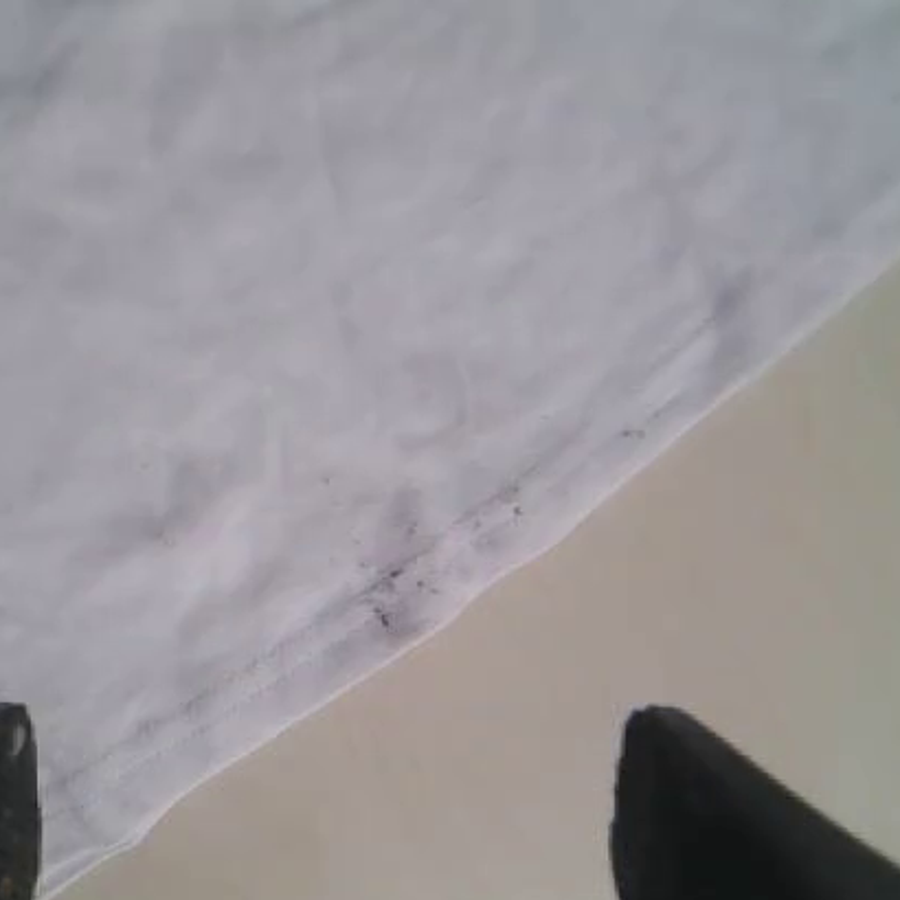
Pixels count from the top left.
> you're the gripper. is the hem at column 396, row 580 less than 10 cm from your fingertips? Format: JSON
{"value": false}
